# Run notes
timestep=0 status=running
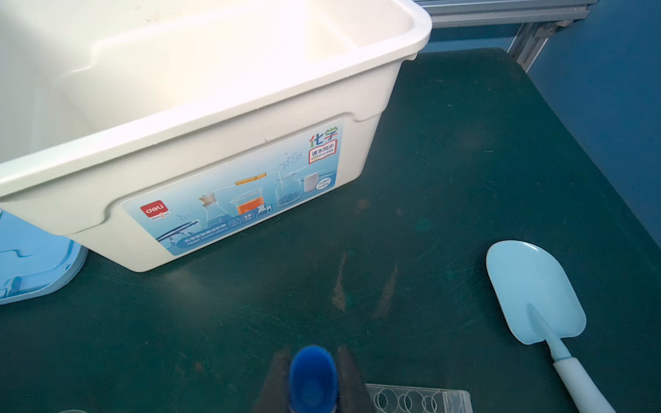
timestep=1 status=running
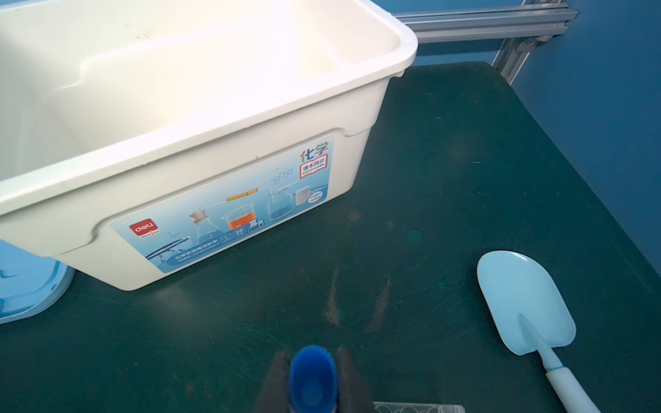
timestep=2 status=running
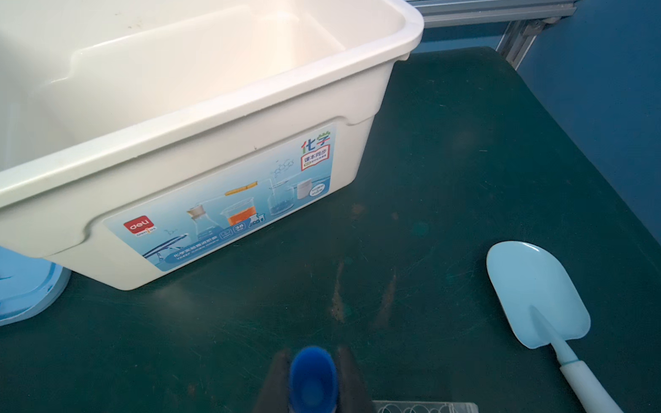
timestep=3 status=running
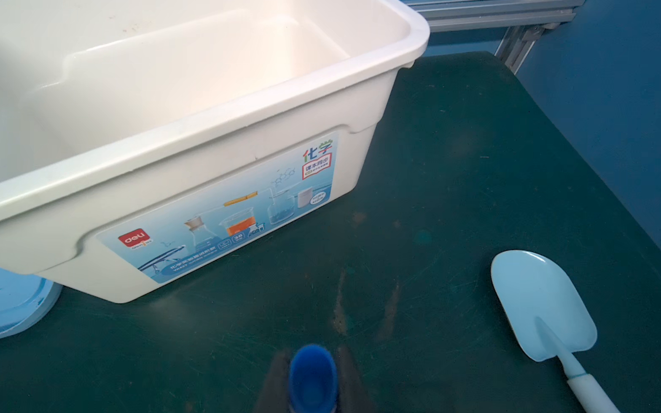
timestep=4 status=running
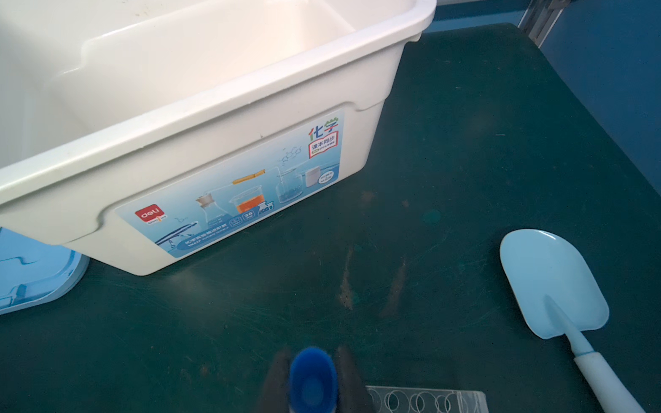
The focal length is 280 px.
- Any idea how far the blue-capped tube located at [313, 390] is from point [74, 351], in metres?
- That's roughly 0.292m.
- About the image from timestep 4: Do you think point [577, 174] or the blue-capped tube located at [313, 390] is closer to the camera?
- It's the blue-capped tube located at [313, 390].
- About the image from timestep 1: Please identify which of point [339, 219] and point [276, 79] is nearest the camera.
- Point [339, 219] is closest.
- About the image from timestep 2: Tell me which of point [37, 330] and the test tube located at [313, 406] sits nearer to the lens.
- The test tube located at [313, 406] is nearer the lens.
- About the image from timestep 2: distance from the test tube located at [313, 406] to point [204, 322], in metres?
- Approximately 0.222m.
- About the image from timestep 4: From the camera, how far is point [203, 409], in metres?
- It's 0.223m away.
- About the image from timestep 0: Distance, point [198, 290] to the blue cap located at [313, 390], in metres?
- Roughly 0.238m in a straight line.
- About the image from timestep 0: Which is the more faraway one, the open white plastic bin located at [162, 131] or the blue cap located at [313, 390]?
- I'd go with the open white plastic bin.
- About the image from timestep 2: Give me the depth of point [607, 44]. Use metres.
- I'd estimate 0.393m.
